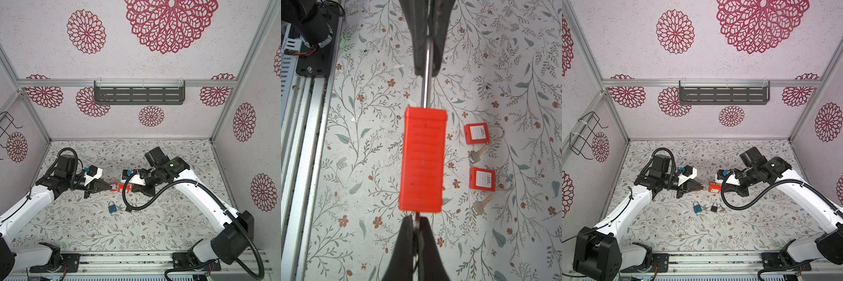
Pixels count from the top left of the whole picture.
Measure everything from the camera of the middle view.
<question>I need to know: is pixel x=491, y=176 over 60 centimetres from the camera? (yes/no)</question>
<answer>No.</answer>
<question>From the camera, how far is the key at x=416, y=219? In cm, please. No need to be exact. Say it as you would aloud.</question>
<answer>Eight centimetres.</answer>
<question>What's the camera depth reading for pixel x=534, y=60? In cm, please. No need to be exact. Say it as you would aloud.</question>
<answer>Forty-one centimetres.</answer>
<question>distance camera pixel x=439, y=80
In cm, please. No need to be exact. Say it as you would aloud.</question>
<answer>Thirty-eight centimetres.</answer>
